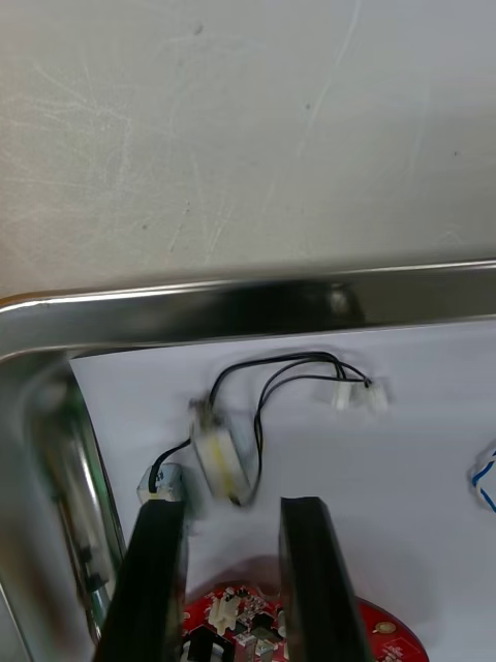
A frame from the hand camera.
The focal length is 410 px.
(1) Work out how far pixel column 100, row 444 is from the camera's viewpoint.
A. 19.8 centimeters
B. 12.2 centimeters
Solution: B. 12.2 centimeters
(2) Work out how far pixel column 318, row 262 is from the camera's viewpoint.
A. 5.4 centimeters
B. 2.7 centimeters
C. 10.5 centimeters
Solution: C. 10.5 centimeters
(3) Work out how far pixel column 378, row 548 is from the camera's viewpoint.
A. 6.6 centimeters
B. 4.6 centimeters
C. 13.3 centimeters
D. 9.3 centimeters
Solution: C. 13.3 centimeters
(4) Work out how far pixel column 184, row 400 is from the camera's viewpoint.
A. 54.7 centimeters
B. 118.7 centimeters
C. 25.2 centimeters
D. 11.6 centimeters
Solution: D. 11.6 centimeters
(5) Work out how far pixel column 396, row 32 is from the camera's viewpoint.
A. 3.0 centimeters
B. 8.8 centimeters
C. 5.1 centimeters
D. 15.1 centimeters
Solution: B. 8.8 centimeters
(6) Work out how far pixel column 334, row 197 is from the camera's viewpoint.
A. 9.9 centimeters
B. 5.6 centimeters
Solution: A. 9.9 centimeters
